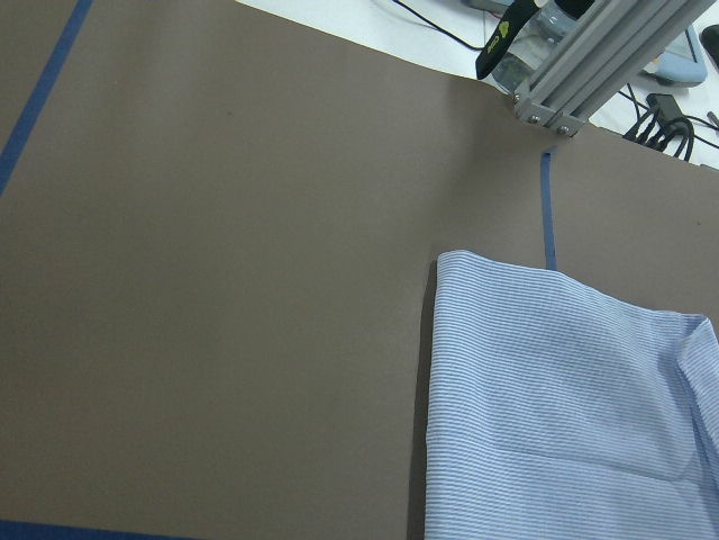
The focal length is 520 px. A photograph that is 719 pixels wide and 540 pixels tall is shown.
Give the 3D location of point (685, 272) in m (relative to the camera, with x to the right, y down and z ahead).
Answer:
(0.301, 0.000, 0.482)

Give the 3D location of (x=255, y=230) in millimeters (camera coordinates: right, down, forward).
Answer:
(-71, -29, 355)

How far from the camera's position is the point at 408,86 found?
1.509ft

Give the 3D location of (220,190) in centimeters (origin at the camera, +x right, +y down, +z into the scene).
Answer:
(-9.5, -5.6, 35.8)

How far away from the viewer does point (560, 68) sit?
0.434 m

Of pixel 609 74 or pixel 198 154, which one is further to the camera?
pixel 609 74

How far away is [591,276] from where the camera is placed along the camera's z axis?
17.46 inches

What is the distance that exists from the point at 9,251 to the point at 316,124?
226 millimetres

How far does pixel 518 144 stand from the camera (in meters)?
0.475

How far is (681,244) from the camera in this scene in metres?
0.496

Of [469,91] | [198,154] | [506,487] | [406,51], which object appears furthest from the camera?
[406,51]

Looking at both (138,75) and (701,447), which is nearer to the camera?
(138,75)

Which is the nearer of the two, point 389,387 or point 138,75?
point 389,387

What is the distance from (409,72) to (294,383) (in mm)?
299

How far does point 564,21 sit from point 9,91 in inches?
16.80

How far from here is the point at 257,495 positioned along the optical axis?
0.290 metres

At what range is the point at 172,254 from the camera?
32.9 cm

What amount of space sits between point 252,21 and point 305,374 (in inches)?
11.58

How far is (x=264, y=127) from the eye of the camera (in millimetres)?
391

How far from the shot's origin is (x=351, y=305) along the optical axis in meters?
0.356

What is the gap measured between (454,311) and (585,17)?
25.7cm

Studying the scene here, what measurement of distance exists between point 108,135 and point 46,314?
0.419 ft

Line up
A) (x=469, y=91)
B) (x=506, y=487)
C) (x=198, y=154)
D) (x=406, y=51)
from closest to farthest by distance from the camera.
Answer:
1. (x=506, y=487)
2. (x=198, y=154)
3. (x=469, y=91)
4. (x=406, y=51)
